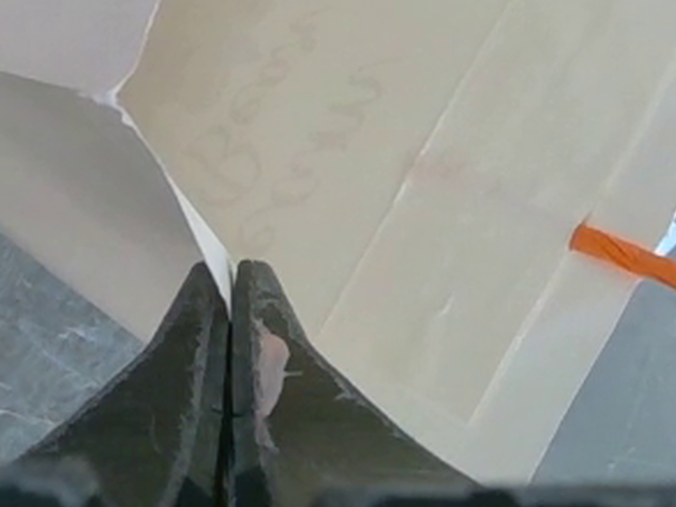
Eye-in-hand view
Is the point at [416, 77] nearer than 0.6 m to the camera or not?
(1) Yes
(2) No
1
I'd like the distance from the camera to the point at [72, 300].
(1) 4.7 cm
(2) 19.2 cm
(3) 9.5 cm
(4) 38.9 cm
4
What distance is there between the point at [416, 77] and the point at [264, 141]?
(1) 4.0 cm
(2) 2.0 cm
1
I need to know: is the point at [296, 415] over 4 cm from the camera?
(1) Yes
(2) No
1
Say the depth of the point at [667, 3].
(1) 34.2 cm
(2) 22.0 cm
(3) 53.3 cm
2
